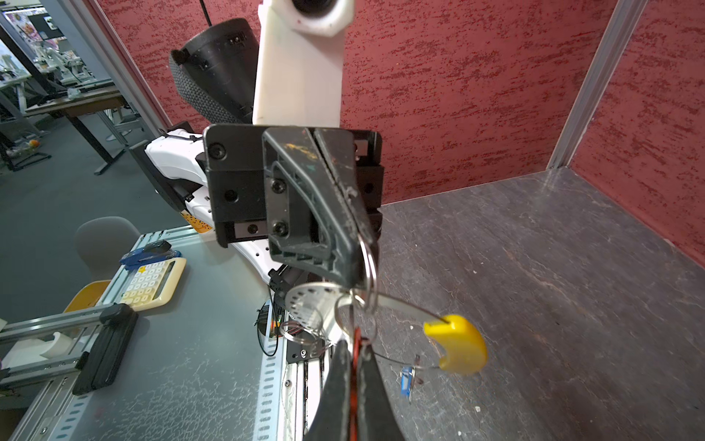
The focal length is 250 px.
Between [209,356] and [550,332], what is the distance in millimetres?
632

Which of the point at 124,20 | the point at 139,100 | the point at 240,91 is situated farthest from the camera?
the point at 139,100

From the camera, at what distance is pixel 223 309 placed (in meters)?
0.558

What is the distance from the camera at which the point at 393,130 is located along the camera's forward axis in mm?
636

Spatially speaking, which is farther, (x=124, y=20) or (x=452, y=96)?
(x=452, y=96)

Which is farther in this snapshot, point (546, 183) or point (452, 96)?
point (546, 183)

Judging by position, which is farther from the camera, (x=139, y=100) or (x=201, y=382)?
(x=139, y=100)

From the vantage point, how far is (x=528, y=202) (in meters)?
0.641

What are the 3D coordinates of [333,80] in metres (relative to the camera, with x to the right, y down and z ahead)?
(-0.008, -0.067, 0.133)

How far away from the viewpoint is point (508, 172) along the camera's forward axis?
0.766 metres

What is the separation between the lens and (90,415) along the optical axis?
1.465 feet

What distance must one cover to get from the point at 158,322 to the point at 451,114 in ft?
2.730

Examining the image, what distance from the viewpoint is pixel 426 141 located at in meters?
0.665

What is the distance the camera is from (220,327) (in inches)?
20.76

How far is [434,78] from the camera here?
22.38 inches

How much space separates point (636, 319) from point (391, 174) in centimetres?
54.6

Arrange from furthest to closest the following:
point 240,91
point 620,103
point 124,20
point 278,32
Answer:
point 620,103
point 124,20
point 240,91
point 278,32

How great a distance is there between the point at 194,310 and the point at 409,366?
48.0cm

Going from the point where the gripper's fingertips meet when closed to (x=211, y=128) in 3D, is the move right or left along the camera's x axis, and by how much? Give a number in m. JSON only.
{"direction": "left", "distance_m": 0.060}

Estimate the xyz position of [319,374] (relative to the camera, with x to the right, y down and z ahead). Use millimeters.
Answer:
(-51, 263, 435)

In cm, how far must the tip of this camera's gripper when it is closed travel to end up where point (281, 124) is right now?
11.2

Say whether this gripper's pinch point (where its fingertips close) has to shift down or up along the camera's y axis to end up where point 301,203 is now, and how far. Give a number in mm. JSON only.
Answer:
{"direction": "up", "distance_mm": 56}

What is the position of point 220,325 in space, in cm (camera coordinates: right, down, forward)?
(-27.3, 22.4, 53.1)

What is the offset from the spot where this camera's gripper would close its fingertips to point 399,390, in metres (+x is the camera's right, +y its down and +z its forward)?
(0.085, 0.219, 0.311)

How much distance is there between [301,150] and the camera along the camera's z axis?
10.5cm

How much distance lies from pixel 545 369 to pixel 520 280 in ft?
0.510

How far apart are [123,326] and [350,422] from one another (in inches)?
28.06
